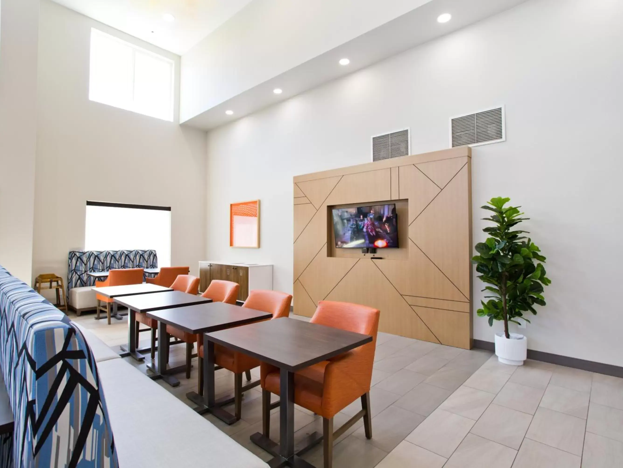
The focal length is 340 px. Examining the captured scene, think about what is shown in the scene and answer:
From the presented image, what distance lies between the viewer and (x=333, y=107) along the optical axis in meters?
6.25

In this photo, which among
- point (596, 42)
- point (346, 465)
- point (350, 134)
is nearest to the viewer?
point (346, 465)

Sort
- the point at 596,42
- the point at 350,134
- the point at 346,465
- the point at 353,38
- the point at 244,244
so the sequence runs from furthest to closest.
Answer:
the point at 244,244 → the point at 350,134 → the point at 353,38 → the point at 596,42 → the point at 346,465

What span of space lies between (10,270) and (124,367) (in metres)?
4.18

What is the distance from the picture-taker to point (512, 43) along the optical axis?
172 inches

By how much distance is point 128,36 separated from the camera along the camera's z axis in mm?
7560

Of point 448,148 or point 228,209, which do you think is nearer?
point 448,148

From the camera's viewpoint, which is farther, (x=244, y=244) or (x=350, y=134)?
(x=244, y=244)

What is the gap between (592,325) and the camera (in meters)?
3.80

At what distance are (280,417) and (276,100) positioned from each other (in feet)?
21.2

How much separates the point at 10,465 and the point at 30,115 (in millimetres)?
5706

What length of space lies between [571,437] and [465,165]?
308 centimetres

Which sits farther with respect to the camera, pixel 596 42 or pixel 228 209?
pixel 228 209

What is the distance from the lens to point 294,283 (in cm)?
646

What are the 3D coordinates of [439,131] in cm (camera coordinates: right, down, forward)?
(182, -146, 495)

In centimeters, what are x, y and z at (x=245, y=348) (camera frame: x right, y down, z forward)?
(-39, 66, 195)

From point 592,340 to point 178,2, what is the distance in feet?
27.5

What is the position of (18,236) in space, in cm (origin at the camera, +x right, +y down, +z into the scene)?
(-446, 4, 499)

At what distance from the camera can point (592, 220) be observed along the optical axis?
381 centimetres

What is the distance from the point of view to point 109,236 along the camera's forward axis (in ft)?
24.2

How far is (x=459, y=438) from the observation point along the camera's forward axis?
2439 millimetres

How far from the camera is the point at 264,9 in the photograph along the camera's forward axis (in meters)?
6.37

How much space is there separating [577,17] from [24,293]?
18.4 feet
